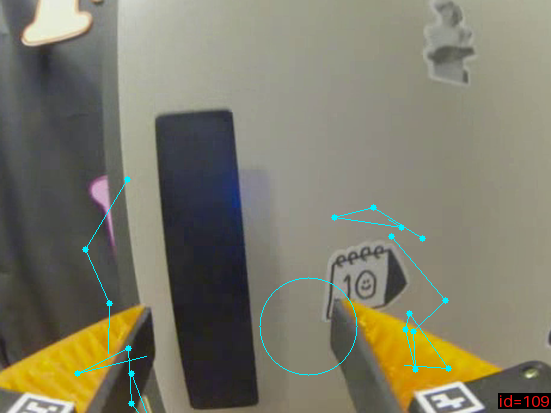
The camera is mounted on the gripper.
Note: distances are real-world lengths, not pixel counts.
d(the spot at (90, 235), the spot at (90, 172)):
13.9 cm
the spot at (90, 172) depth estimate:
67.9 cm
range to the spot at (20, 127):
64.2 cm
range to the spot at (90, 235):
68.1 cm
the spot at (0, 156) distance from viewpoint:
63.4 cm
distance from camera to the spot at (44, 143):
65.6 cm
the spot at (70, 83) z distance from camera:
66.1 cm
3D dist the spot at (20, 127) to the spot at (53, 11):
29.7 cm
